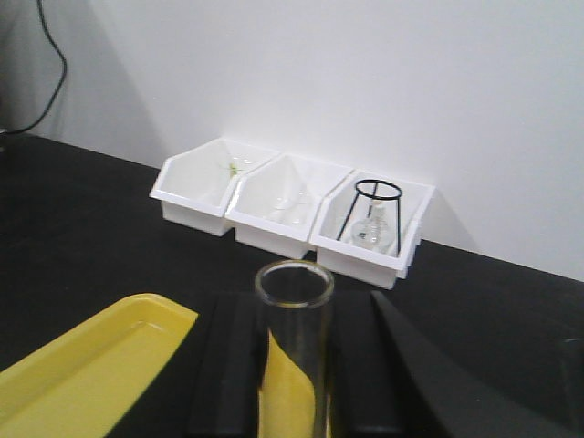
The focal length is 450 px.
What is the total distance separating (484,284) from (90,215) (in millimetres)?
725

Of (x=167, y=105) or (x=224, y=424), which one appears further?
(x=167, y=105)

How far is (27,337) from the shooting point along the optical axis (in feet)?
1.838

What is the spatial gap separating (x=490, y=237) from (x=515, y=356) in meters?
0.283

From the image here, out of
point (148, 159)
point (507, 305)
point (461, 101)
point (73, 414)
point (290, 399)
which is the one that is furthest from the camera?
point (148, 159)

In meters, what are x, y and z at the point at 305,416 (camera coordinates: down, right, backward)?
(0.048, 0.003, -0.102)

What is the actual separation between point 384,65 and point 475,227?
34.7 cm

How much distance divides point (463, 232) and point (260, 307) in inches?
32.85

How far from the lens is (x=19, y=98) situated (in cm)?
122.9

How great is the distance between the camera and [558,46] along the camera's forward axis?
699mm

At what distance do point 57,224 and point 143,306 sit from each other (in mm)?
334

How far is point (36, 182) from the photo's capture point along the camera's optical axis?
0.980 m

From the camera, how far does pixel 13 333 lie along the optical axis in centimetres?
56.5

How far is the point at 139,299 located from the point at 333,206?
34.3 cm

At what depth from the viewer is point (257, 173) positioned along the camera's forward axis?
842mm

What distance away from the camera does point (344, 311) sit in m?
0.109

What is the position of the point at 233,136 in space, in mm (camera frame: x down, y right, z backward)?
(-155, -129, -1001)

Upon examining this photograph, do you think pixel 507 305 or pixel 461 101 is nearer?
pixel 507 305

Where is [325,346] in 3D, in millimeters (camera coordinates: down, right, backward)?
(32, 8, -101)

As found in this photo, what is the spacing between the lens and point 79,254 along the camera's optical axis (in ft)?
2.433

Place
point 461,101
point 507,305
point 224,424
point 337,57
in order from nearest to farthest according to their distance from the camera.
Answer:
point 224,424
point 507,305
point 461,101
point 337,57

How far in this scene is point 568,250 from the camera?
0.797 m

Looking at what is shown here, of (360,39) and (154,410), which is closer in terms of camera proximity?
(154,410)
